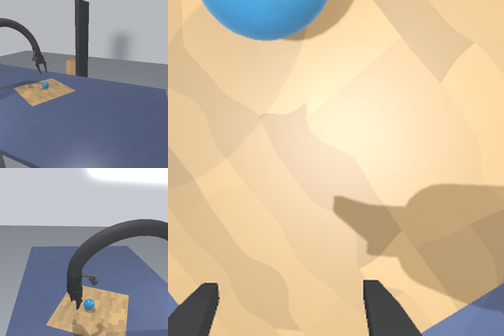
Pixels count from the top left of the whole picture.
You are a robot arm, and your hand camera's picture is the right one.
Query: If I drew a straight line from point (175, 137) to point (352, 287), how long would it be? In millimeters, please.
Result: 118 mm.
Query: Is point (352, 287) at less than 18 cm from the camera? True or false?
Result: False.
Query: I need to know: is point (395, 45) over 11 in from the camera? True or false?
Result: False.
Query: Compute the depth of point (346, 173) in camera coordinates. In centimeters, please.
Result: 21.9 cm.
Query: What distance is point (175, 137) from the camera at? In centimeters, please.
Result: 23.5 cm.
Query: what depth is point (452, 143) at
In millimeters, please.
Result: 207 mm.
